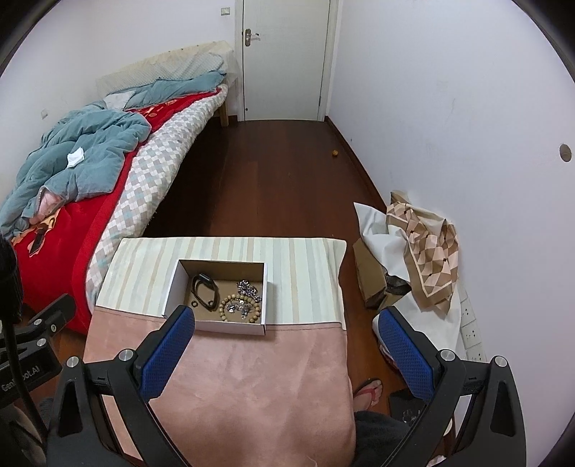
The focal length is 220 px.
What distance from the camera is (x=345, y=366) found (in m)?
0.358

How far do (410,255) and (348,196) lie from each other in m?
0.675

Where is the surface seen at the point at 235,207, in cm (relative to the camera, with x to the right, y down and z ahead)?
(-28.7, -20.9, 124.4)

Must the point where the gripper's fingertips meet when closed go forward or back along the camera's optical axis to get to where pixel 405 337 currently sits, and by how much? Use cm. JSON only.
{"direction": "back", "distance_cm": 4.9}

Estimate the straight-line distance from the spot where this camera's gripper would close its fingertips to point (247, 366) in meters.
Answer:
0.296

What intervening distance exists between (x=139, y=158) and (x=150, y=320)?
2.210 ft

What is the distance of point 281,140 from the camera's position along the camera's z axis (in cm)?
181.0

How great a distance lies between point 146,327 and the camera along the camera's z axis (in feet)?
1.222

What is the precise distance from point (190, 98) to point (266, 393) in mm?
1735

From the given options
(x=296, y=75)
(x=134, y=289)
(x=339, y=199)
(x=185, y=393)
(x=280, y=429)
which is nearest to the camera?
(x=280, y=429)

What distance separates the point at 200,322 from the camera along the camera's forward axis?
1.097 feet

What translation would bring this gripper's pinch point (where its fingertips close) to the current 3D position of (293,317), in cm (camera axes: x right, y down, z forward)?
(1.3, 10.6, 28.8)

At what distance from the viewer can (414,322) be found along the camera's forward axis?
66.3cm

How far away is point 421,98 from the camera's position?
690mm

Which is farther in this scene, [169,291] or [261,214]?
[261,214]

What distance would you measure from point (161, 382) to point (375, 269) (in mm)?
840

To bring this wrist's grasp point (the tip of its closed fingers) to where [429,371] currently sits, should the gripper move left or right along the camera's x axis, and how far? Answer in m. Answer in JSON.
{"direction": "right", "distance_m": 0.052}

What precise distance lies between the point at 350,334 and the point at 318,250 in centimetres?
49.6

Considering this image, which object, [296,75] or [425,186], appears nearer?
[425,186]

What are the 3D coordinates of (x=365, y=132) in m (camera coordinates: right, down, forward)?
(0.557, -0.783, 1.342)

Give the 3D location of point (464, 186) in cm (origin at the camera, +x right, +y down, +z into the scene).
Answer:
(63.3, -20.5, 57.8)

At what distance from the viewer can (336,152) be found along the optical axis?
5.475 feet

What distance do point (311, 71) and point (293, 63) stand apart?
0.205 metres

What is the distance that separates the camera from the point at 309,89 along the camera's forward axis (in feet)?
6.153

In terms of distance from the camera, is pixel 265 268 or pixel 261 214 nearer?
pixel 265 268

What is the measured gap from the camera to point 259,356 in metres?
0.365

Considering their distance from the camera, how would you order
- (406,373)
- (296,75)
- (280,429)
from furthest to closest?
(296,75) → (280,429) → (406,373)
